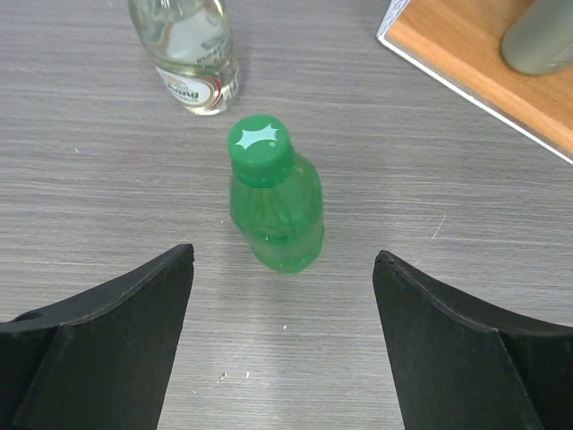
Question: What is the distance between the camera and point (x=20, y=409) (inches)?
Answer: 2.4in.

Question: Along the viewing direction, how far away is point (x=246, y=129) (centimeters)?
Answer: 16.0cm.

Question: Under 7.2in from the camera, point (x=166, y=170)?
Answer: Nope.

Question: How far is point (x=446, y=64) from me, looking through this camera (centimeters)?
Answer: 33.7cm.

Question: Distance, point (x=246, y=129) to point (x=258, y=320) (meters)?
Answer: 0.192m.

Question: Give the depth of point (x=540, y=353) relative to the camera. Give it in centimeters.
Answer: 5.0cm.

